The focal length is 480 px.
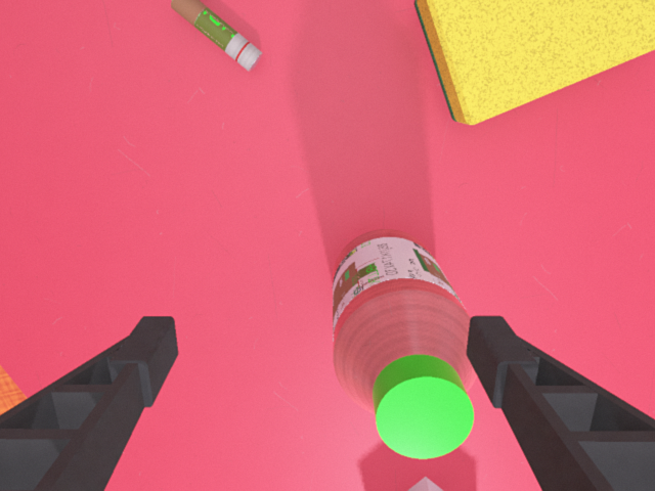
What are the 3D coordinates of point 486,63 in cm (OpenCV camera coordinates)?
(6.5, -7.5, 19.9)

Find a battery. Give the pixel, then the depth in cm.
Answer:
(218,32), 21.2 cm

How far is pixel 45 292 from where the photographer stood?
0.862 feet

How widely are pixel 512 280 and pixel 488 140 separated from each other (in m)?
0.076

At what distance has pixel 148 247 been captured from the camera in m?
0.254

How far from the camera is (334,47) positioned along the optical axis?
0.224 meters

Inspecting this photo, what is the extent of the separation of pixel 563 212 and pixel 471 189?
49mm

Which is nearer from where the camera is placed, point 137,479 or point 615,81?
point 615,81

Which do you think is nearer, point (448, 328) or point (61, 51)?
point (448, 328)

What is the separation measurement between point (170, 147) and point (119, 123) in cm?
2.7

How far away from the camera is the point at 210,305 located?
0.265 m

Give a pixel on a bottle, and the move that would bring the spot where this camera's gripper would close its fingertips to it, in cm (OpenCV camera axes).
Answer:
[402, 343], offset (2.7, 0.7, 2.8)

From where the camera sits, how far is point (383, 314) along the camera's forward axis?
170 millimetres

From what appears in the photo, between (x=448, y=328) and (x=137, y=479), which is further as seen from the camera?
(x=137, y=479)

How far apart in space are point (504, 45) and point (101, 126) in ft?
0.622

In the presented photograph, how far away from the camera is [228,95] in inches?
9.07

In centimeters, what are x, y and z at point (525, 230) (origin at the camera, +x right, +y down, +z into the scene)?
(10.2, -0.8, 25.0)

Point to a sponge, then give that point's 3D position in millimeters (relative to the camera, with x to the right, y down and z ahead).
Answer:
(534,46), at (84, -81, 197)

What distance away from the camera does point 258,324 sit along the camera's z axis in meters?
0.268

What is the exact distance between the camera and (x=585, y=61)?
199 mm
